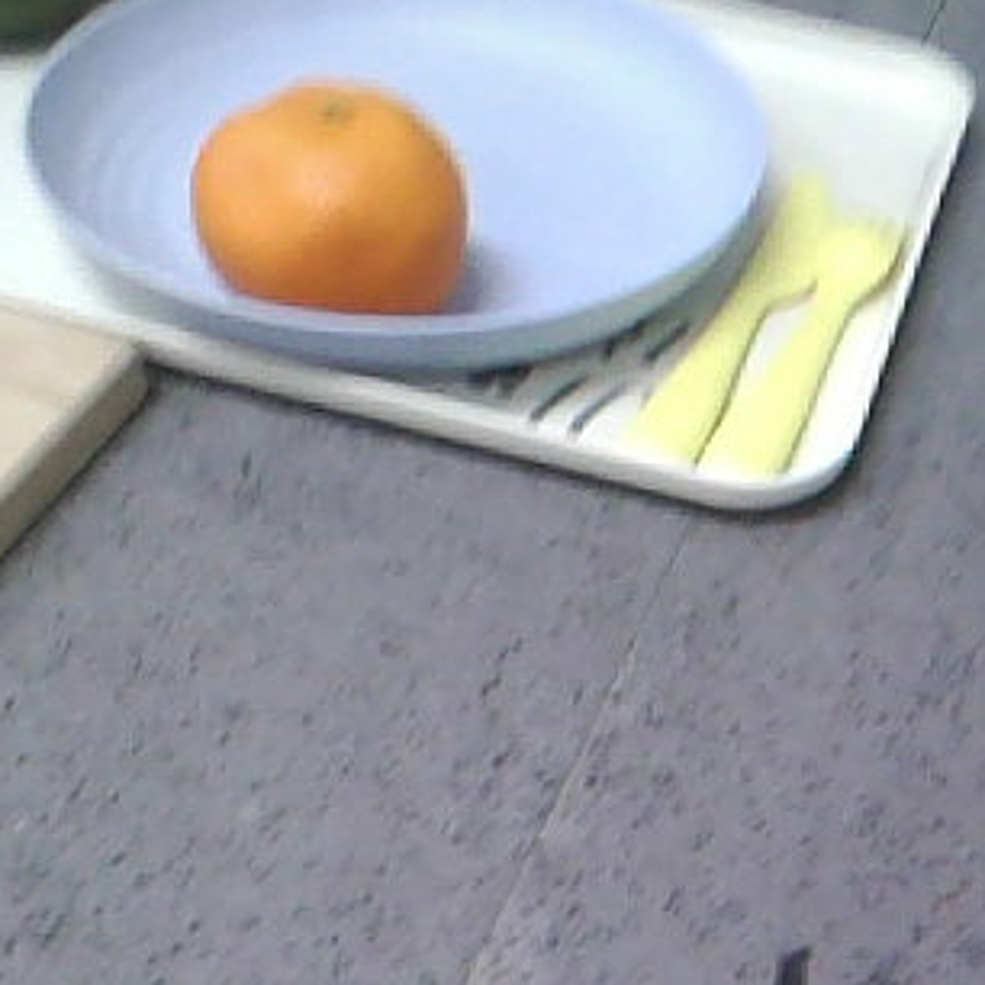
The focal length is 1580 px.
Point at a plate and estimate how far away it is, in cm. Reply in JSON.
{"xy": [600, 127], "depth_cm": 57.0}
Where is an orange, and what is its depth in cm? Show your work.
Location: (329, 201)
Opposite edges: (191, 196), (465, 196)
Size in pixels = 465 − 191 = 274 px
Real size ≈ 7.3 cm
Depth = focal length × real size ÷ size in pixels = 1580 × 7.3 ÷ 274 = 42.1 cm
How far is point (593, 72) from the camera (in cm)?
57.6
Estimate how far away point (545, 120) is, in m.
0.568
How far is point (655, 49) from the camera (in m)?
0.563
